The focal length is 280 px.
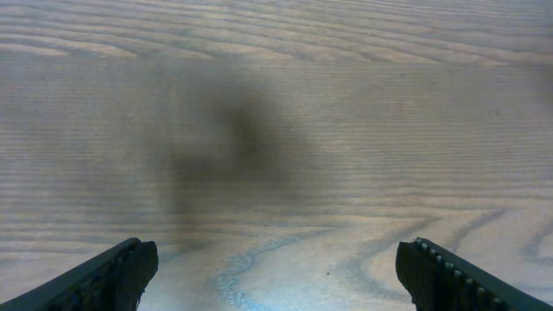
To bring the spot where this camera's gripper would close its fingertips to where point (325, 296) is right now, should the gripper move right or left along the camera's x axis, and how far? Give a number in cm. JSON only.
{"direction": "right", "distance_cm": 4.0}

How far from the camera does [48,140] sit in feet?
0.773

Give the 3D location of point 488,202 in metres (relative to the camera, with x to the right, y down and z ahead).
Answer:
(0.219, 0.049, 0.290)

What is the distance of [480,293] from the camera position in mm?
65

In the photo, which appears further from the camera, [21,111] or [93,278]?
[21,111]

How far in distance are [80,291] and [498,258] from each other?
0.341 m

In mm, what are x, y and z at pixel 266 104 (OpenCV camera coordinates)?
(-12, -52, 281)

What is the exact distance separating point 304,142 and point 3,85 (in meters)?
0.273

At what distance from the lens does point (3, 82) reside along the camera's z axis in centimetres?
24.5

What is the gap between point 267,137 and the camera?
271 millimetres

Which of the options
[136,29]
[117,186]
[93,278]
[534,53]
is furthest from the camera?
[534,53]

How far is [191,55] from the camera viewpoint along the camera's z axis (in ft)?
0.932

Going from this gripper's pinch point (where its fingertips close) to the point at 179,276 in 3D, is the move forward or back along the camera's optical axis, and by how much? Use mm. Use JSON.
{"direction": "forward", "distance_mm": 126}

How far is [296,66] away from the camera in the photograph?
301 millimetres

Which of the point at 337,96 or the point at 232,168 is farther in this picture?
the point at 337,96

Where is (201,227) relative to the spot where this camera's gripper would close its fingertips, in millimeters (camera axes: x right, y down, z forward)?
(-64, 26, 140)

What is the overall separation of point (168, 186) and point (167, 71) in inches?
4.53

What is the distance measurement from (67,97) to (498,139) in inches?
17.66

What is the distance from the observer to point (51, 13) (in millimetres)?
272

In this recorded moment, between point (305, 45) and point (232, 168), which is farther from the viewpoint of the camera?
point (305, 45)

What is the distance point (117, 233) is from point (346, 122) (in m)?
0.232

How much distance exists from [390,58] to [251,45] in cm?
16.4

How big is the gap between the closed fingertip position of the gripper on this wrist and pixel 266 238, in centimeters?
15.1

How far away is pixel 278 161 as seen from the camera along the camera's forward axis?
0.870ft

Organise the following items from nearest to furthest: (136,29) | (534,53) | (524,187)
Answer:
(136,29), (524,187), (534,53)

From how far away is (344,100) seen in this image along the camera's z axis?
0.299m

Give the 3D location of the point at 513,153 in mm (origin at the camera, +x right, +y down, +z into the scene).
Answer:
(267, -3, 315)
